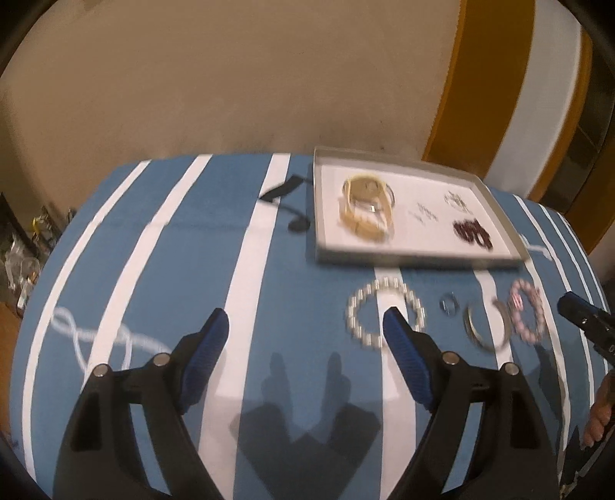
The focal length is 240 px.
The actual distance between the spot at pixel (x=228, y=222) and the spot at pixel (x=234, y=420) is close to 0.199 m.
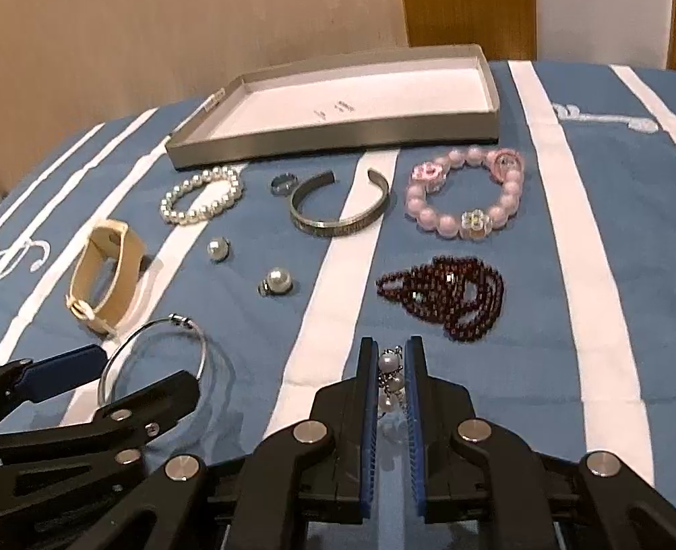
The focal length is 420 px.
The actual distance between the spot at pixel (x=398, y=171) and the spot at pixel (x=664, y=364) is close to 0.213 m.
